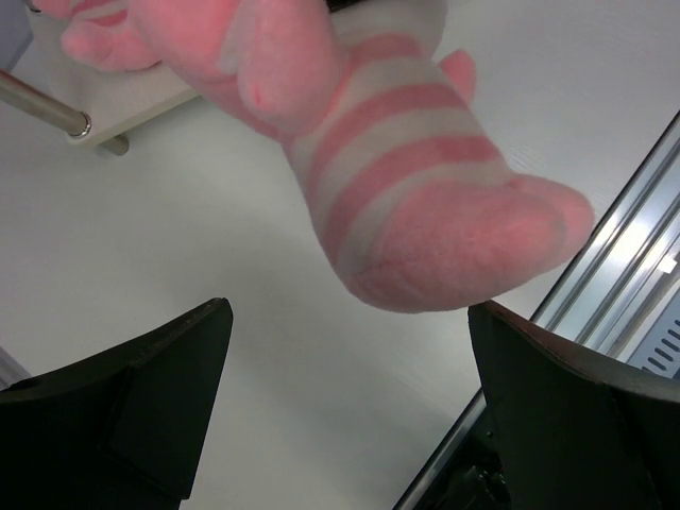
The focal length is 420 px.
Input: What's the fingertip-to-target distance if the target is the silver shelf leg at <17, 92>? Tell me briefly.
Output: 16 inches in a straight line.
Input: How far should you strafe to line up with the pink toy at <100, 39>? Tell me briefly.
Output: Roughly 9 inches left for the pink toy at <100, 39>.
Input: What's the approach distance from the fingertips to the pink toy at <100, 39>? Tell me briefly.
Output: 12 inches.
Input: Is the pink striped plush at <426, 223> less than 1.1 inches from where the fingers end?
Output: Nope
